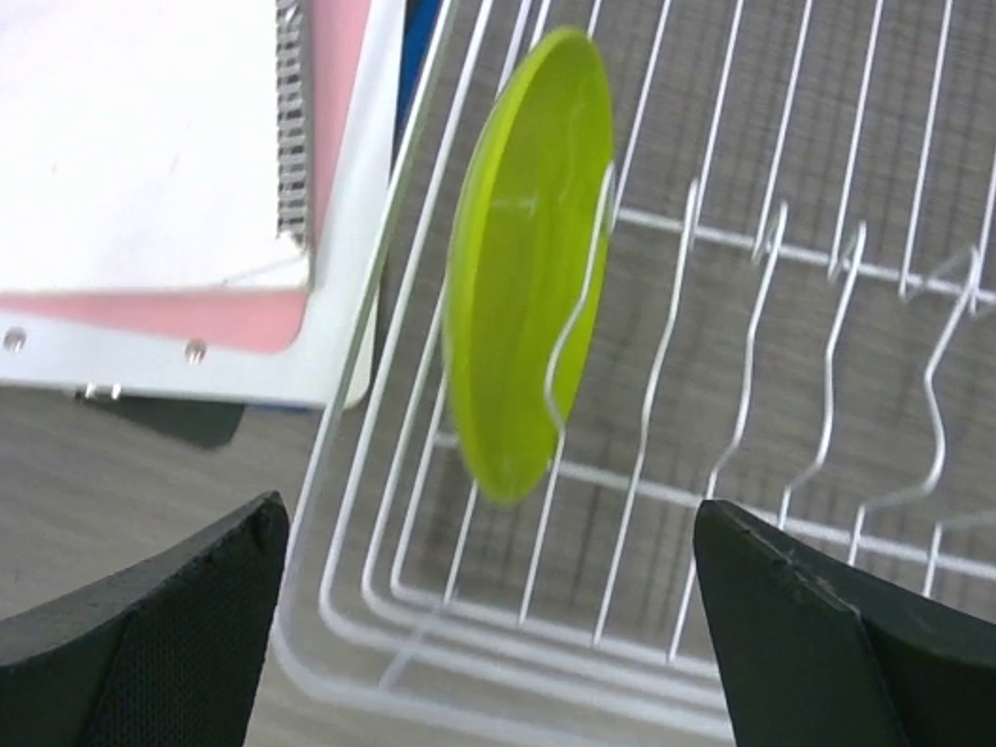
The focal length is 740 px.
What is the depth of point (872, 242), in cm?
32.5
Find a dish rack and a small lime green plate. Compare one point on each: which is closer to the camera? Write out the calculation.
Dish rack: at (855, 344), depth: about 31.9 cm
Small lime green plate: at (544, 151), depth: about 21.4 cm
Depths: 21.4 < 31.9
Closer to the camera: small lime green plate
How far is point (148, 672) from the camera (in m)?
0.09
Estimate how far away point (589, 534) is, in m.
0.31
